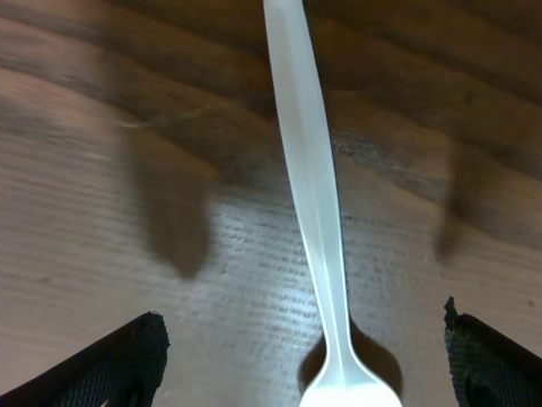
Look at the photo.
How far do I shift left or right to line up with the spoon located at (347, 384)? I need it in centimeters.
1.7 centimeters to the right.
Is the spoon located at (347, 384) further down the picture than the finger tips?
Yes.
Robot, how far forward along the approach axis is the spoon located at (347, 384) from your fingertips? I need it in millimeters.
17 millimeters.
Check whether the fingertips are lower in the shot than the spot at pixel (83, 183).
Yes.
